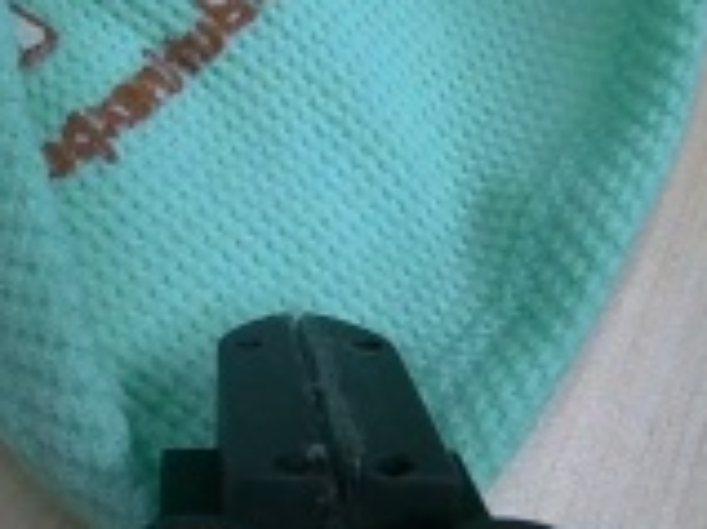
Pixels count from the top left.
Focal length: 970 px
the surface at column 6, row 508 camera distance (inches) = 4
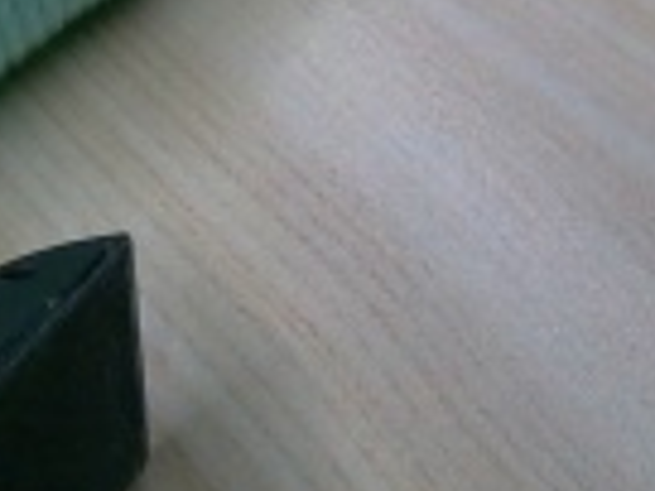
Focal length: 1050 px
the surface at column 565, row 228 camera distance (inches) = 4
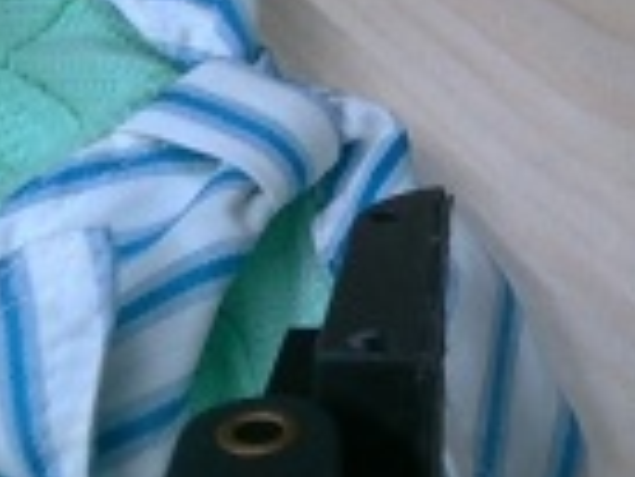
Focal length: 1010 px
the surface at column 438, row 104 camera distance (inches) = 7
